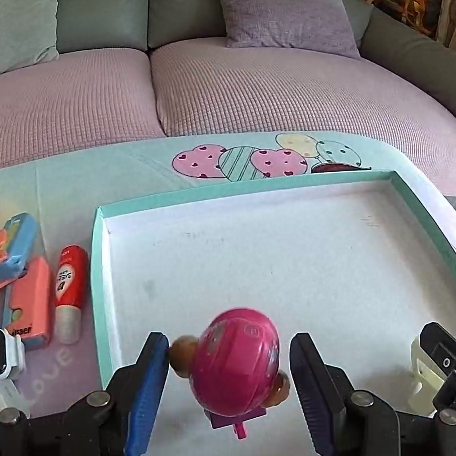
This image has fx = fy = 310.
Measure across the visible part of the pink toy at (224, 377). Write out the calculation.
Actual size ≈ 3.5 cm
Edges: (195, 398), (278, 342)
Size in pixels = √((278 − 195)² + (398 − 342)²) = 100 px
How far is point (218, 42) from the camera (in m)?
0.643
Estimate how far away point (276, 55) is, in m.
0.583
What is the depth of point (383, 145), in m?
0.395
